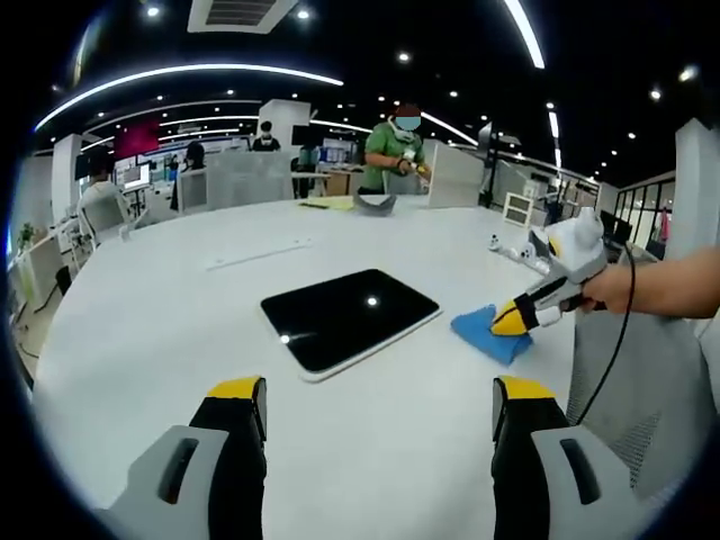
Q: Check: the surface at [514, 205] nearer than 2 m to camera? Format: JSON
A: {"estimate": true}
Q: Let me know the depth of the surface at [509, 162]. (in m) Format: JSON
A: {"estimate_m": 5.456}
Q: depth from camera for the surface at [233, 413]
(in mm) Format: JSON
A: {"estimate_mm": 69}
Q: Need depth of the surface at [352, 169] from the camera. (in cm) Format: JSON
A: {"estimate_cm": 467.9}
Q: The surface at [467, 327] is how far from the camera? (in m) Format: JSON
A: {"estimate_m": 0.306}
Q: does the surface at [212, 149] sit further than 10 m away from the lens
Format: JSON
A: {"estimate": false}
